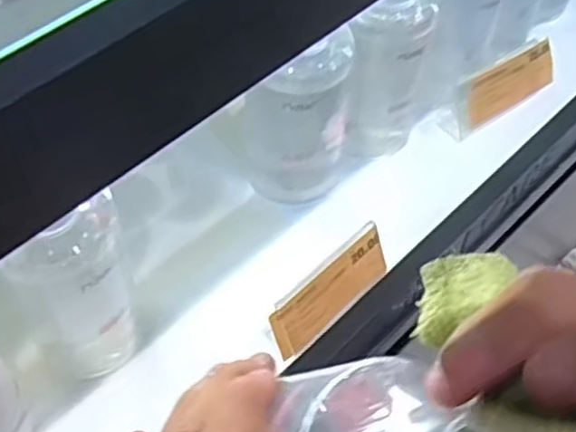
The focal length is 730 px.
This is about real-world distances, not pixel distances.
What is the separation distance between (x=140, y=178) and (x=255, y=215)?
8.3 cm

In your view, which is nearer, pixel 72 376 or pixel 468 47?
pixel 72 376

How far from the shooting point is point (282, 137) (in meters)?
0.433

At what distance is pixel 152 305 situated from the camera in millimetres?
434

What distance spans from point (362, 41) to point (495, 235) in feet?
0.565

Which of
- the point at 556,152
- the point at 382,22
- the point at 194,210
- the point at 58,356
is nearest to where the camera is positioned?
the point at 58,356

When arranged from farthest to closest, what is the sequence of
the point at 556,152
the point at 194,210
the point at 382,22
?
the point at 556,152, the point at 194,210, the point at 382,22

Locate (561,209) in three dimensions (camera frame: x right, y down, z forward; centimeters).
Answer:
(38.5, -0.9, 104.2)

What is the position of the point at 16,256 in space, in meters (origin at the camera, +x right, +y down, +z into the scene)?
(-0.124, 0.019, 0.328)

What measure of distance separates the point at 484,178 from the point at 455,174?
0.020m

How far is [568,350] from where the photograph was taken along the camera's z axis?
142mm

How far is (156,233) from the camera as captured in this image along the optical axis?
0.464m

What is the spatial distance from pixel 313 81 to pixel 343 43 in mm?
28

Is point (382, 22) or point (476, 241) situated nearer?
point (382, 22)

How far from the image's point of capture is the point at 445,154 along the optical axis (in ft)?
1.666

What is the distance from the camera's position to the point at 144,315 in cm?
42.9

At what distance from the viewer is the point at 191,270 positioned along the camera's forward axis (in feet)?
1.477

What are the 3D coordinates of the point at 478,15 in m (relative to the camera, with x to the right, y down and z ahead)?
(0.123, -0.130, 0.476)

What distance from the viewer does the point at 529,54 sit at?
1.716ft

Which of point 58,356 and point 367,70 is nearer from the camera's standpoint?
point 58,356

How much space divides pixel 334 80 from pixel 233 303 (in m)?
0.145

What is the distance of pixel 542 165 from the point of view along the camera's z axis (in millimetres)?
528

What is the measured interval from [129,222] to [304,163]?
0.121m
